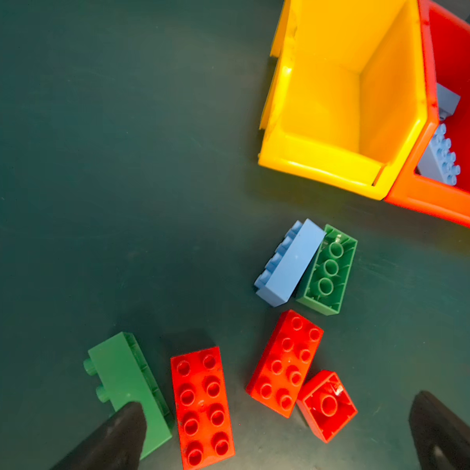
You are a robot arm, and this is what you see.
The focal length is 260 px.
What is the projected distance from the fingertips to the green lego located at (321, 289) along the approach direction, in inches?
Along where the gripper points, the separation between its tips and the green lego located at (321, 289) is 4.6 in.
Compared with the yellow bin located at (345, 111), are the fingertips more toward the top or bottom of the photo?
The fingertips are closer to the bottom edge than the yellow bin located at (345, 111).
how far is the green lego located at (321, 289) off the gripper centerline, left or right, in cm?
Centering the tool tip on the green lego located at (321, 289) calls for a sideways translation of 4.1 cm right.
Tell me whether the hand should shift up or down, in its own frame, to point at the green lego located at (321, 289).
For pointing at the green lego located at (321, 289), the required vertical shift in the gripper frame is down.
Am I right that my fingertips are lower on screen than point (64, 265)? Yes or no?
Yes.
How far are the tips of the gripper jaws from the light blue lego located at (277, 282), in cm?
The straight-line distance between the gripper tips and the light blue lego located at (277, 282) is 9.9 cm.
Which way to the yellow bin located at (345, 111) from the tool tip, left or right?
To grasp the yellow bin located at (345, 111), the jaws have to slide right.
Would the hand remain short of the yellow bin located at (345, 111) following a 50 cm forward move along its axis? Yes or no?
No
